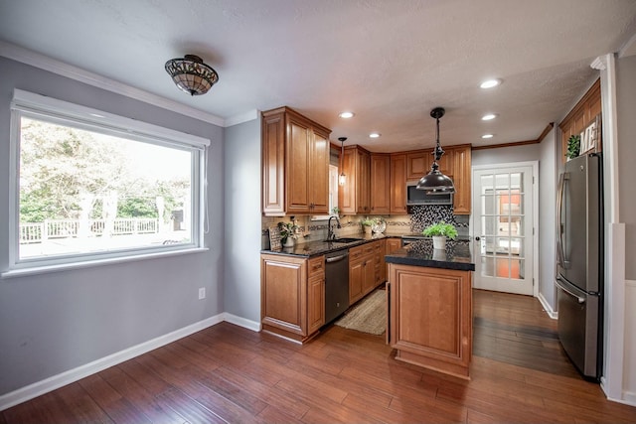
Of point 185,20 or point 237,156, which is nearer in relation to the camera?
point 185,20

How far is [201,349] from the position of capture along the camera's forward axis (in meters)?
2.61

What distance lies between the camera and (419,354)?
2.31 meters

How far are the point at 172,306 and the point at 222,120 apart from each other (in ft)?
7.17

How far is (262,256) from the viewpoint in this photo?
299 centimetres

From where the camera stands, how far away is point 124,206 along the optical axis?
2.53 m

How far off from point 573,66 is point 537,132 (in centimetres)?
209

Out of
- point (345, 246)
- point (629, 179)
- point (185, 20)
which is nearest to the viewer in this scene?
point (185, 20)

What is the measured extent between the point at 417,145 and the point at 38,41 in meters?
4.50

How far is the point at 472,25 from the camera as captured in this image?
62.8 inches

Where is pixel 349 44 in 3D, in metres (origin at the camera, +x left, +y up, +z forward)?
(-0.21, 1.12, 1.78)

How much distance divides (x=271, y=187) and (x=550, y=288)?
3.85 metres

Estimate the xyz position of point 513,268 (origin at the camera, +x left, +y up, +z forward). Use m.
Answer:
(-3.19, -0.93, 4.35)

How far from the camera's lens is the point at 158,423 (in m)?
1.69

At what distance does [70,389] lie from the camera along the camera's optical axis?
2.00 m

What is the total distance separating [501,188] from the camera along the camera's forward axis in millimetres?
4422

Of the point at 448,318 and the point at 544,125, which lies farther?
the point at 544,125

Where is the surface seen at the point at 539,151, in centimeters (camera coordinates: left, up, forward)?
(-345, 95, 416)

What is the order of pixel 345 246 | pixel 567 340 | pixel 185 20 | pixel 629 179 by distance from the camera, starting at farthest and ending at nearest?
1. pixel 345 246
2. pixel 567 340
3. pixel 629 179
4. pixel 185 20

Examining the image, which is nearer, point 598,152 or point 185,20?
point 185,20

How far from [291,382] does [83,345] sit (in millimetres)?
1717

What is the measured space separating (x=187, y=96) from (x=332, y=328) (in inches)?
116

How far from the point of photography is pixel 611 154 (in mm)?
1887
